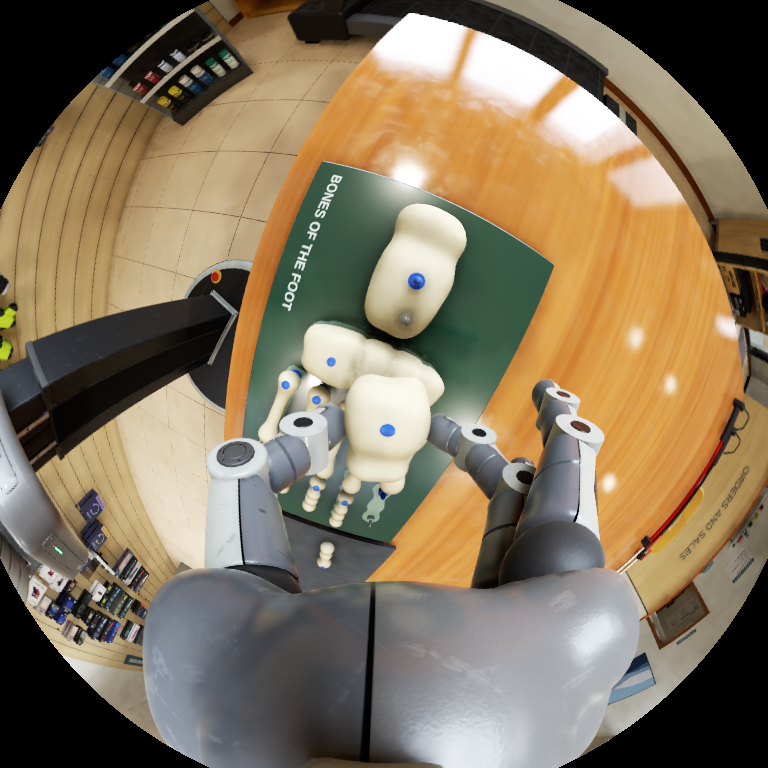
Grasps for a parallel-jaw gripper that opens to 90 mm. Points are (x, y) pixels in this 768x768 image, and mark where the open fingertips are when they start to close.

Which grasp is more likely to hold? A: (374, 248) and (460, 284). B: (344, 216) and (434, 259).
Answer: A

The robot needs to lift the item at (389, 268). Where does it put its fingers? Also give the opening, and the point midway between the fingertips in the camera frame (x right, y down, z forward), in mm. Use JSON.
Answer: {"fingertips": [[367, 253], [463, 293]], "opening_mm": 80, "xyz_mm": [25, -85, 179]}

